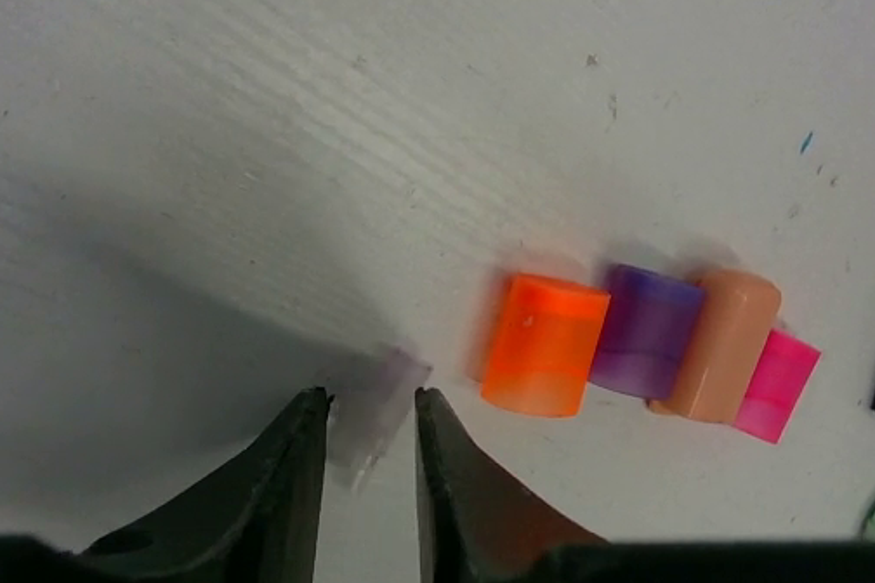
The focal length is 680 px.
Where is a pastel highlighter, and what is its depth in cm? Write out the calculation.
Pixel: (743, 301)
Edges: (690, 417), (747, 272)
Span in the image = sqrt((747 - 690)**2 + (417 - 272)**2) = 156 px
Real span ~ 4.0 cm
Depth = focal length * real span / span in the image = 680 * 4.0 / 156 = 17.4 cm
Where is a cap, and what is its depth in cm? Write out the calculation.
Pixel: (551, 318)
Edges: (524, 414), (561, 282)
Span in the image = sqrt((561 - 524)**2 + (414 - 282)**2) = 137 px
Real span ~ 3.2 cm
Depth = focal length * real span / span in the image = 680 * 3.2 / 137 = 15.9 cm
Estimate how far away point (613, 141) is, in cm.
16.3
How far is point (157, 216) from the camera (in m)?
0.128
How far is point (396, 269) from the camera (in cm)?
15.0
